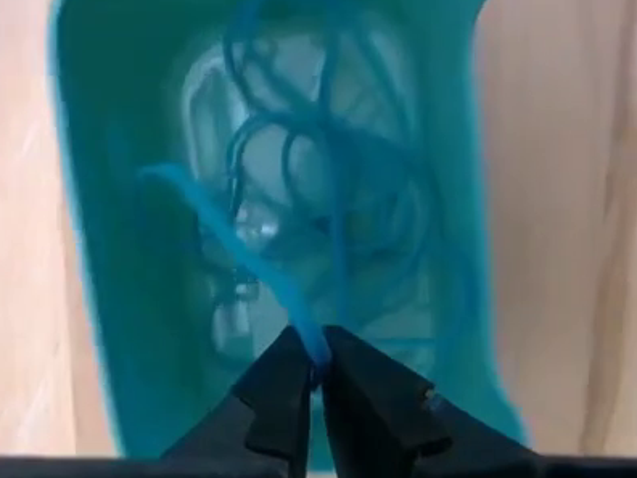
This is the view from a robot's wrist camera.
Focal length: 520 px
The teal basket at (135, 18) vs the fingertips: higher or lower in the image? In the image, the teal basket at (135, 18) appears higher than the fingertips.
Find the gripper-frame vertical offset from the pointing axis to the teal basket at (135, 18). The up/down move of the end effector in its own frame that lines it up with the teal basket at (135, 18) is 7.1 cm up.
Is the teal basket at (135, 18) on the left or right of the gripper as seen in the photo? From the hand's current position, the teal basket at (135, 18) is to the left.
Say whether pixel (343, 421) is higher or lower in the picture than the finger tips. In the picture, pixel (343, 421) appears lower than the finger tips.
